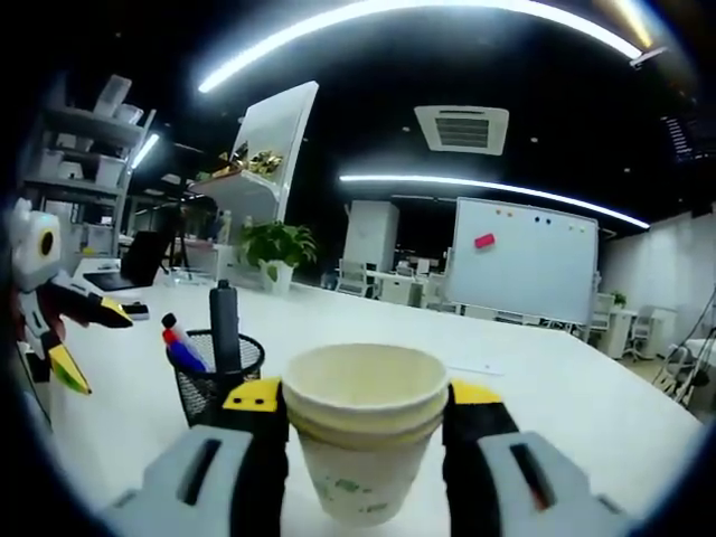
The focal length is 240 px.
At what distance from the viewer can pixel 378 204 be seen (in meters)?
5.648

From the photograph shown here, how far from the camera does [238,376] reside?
135 mm

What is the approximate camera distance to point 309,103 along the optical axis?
1.240 m

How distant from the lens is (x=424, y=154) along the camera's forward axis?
10.537 ft

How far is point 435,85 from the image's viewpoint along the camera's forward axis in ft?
5.658

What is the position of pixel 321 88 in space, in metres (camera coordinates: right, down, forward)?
(-0.510, -1.989, 2.014)

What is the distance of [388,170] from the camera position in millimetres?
3978

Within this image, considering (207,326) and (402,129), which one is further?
(402,129)

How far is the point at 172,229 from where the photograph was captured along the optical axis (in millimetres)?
690

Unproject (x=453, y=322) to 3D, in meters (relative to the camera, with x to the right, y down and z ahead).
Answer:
(0.330, 0.207, 0.852)

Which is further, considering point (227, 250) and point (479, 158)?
point (479, 158)

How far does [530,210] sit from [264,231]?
4.390 ft

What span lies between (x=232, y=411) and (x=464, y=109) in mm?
2508

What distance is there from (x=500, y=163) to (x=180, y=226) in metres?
3.757

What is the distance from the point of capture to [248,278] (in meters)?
1.021

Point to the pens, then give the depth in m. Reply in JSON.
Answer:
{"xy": [186, 354], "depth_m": 0.120}

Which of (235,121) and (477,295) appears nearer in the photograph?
(477,295)

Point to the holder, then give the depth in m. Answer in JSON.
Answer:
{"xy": [215, 375], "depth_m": 0.123}

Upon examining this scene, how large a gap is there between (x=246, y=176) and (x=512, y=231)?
1405 mm
